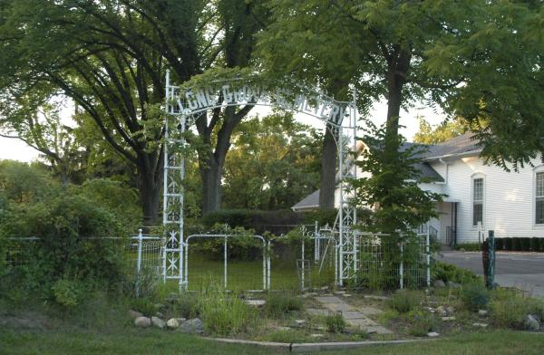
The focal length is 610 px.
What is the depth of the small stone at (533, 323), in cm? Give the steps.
Opposite edges: (532, 314), (532, 331)
Actual size ≈ 24.9 cm
Size in the image = 331 - 314 = 17 px
Distance from the camera = focal length × actual size / size in the image = 610 × 24.9 / 17 = 893.5 cm
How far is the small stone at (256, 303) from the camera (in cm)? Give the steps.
Opposite edges: (245, 303), (265, 303)
Actual size ≈ 32.7 cm
Size in the image = 265 - 245 = 20 px
Distance from the camera = focal length × actual size / size in the image = 610 × 32.7 / 20 = 997.4 cm
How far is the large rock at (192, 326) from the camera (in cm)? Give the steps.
Opposite edges: (179, 324), (203, 326)
Actual size ≈ 33.6 cm
Size in the image = √((203 - 179)² + (326 - 324)²) = 24 px
Distance from the camera = focal length × actual size / size in the image = 610 × 33.6 / 24 = 854.0 cm
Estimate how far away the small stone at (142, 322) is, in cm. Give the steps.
Opposite edges: (133, 322), (151, 322)
Actual size ≈ 24.4 cm
Size in the image = 151 - 133 = 18 px
Distance from the camera = focal length × actual size / size in the image = 610 × 24.4 / 18 = 826.9 cm
